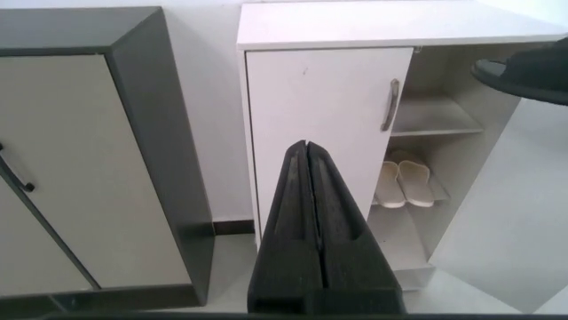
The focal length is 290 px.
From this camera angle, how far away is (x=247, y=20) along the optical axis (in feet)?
1.591

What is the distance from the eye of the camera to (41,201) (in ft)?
1.777

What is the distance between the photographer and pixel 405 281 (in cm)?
86.7

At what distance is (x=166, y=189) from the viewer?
1.855 ft

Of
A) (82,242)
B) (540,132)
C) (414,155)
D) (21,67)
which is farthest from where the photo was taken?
(414,155)

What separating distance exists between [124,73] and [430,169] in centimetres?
73.6

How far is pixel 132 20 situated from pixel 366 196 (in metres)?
0.533

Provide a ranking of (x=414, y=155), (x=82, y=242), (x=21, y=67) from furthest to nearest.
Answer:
(x=414, y=155), (x=82, y=242), (x=21, y=67)

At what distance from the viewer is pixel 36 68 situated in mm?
389

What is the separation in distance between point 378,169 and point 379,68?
0.198 m

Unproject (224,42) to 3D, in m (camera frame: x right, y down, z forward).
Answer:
(-0.123, -0.266, 0.641)

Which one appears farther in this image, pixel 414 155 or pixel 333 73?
pixel 414 155

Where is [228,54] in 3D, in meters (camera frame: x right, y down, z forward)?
(-0.118, -0.245, 0.659)

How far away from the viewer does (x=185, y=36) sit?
63.0 cm

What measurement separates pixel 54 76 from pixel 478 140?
742 millimetres

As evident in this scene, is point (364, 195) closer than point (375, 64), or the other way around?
point (375, 64)

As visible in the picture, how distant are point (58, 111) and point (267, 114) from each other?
0.305 metres

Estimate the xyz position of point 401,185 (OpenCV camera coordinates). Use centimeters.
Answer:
(30.3, 5.3, 73.8)

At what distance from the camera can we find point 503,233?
63.5 centimetres

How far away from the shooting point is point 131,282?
2.420ft

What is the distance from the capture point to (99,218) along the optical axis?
577 millimetres

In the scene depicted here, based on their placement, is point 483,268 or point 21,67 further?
point 483,268

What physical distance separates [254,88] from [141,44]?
0.212 metres
